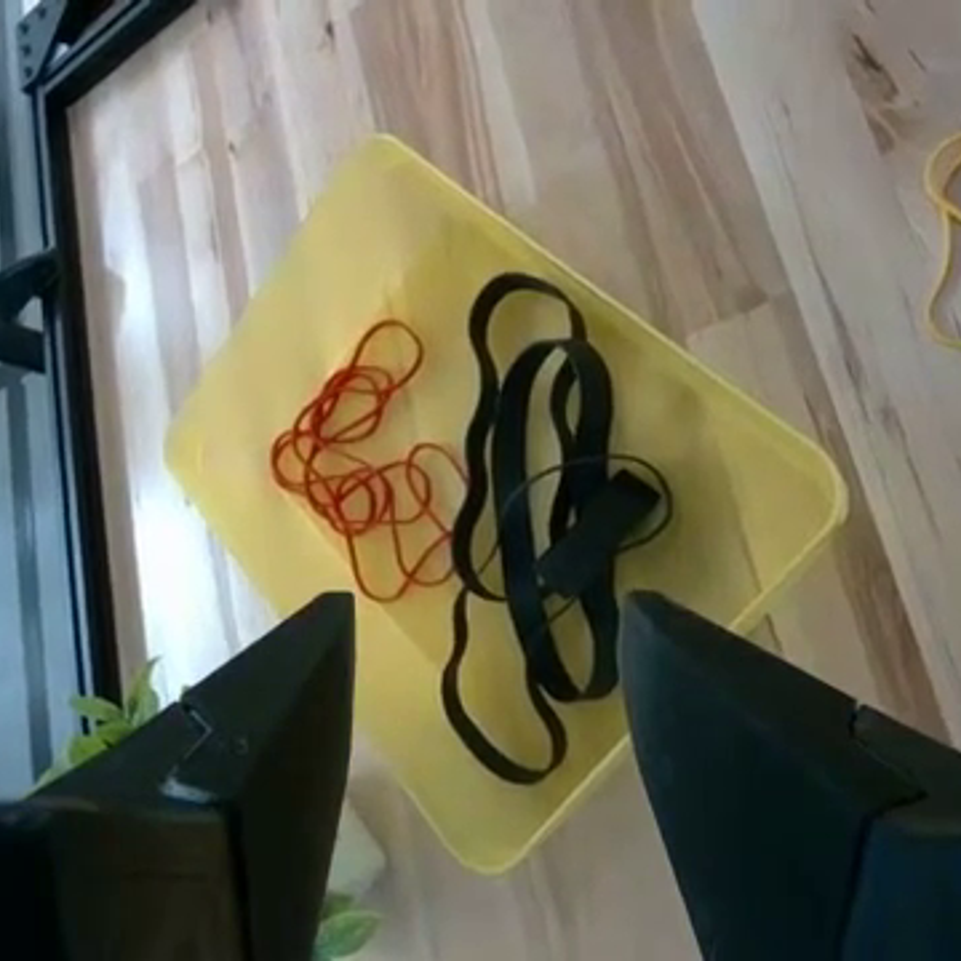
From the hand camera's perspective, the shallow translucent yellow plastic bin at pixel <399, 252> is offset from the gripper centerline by 0.8 in up.
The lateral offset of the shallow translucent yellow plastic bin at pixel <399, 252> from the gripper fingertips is 1.0 in left.
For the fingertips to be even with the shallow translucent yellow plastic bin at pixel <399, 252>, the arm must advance 13.3 in.
